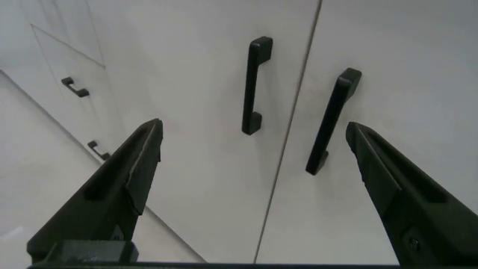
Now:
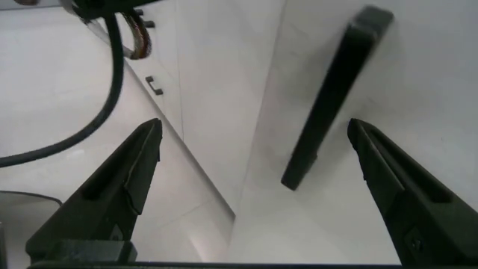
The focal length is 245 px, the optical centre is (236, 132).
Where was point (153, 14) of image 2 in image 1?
[86, 83]
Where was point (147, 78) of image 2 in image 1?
[90, 145]
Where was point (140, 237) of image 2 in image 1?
out of view
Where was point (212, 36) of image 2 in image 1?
[155, 106]
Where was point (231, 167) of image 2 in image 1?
[200, 225]
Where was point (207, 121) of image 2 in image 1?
[166, 183]
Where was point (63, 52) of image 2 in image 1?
out of view
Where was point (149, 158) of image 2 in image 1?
on the gripper
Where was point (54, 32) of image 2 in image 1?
out of view
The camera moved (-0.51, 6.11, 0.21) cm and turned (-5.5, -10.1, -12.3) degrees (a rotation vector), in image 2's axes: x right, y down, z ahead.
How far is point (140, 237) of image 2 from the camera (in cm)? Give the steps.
Match in image 1: out of view, so can't triangulate
Estimated depth ≈ 66.3 cm
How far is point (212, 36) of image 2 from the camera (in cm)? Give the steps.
Match in image 1: (155, 106)
Lens distortion: small
Corrected for the turn = (155, 106) rotated by (5.5, 10.1, 12.3) degrees = (209, 72)
Shift in y = 72 − 36 = 36 px
Pixels from centre = 72 − 132 = -60 px
Depth = (focal length × move down − pixels from centre × move ahead) / shift = (245 × 6.11 − (-60) × 0.21) / 36 = (1496.95 − (-12.6)) / 36 = 1509.55 / 36 = 41.9 cm
